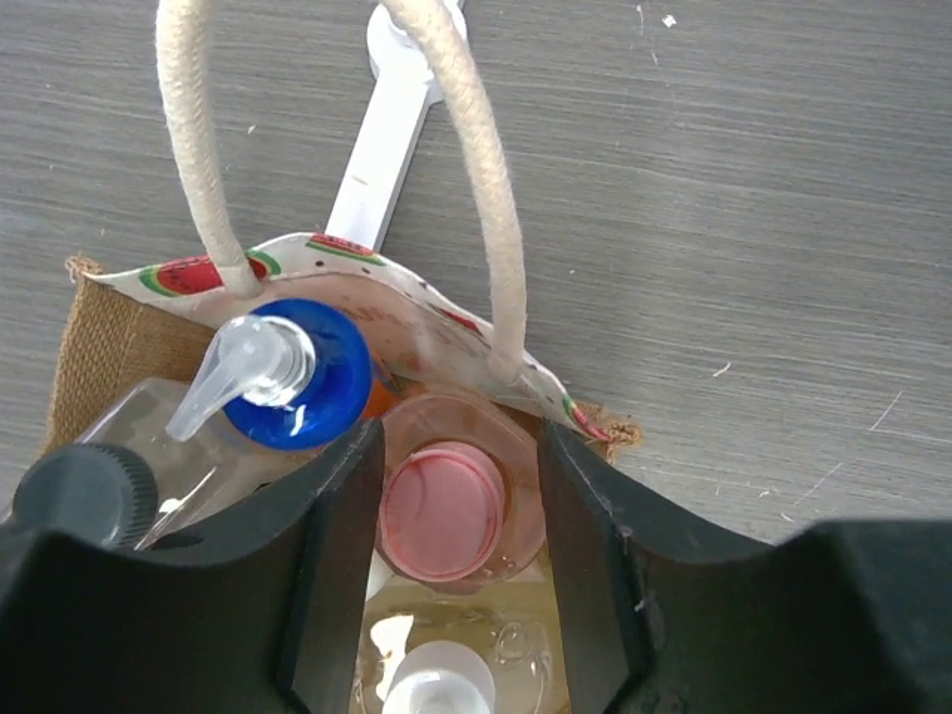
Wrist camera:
gripper advance to level with the bag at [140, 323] (centimetres) = 7
the bag horizontal side vs hand = left
closest to fingertips between the pink cap at [444, 497] and the white cap at [441, 677] = pink cap
